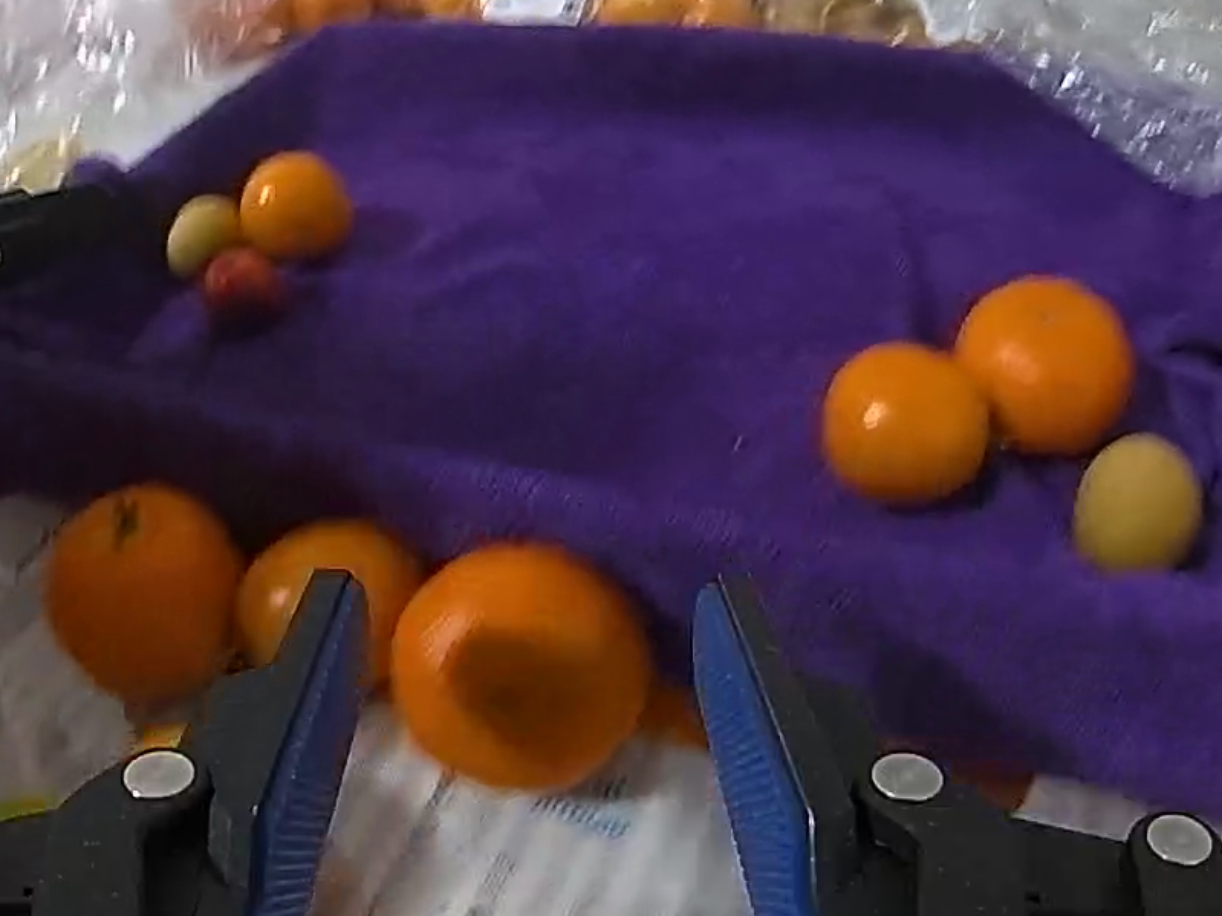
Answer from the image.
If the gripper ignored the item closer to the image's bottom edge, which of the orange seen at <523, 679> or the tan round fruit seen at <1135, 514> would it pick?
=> The tan round fruit.
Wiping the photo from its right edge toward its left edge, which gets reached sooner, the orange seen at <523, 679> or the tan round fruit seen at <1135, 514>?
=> The tan round fruit.
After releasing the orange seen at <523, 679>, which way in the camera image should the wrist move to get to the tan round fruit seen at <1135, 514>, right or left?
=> Right.
